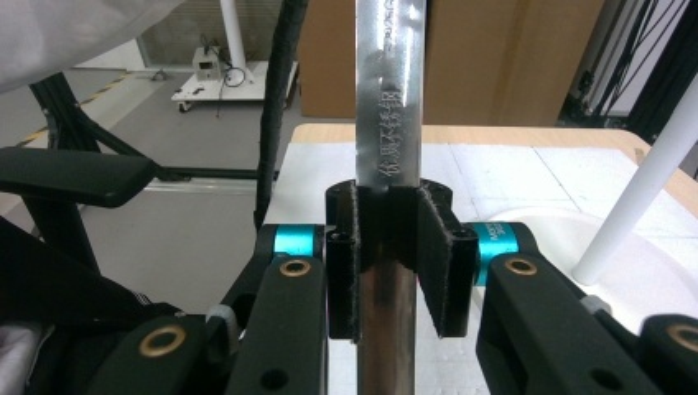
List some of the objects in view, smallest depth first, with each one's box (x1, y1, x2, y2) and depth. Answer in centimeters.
- white round base stand: [491, 207, 698, 334]; 32.7 cm
- black office chair: [0, 146, 179, 393]; 43.1 cm
- large cardboard box: [298, 0, 603, 127]; 191.4 cm
- grey power supply box: [193, 46, 222, 81]; 238.9 cm
- white wheeled stand: [171, 0, 298, 112]; 241.2 cm

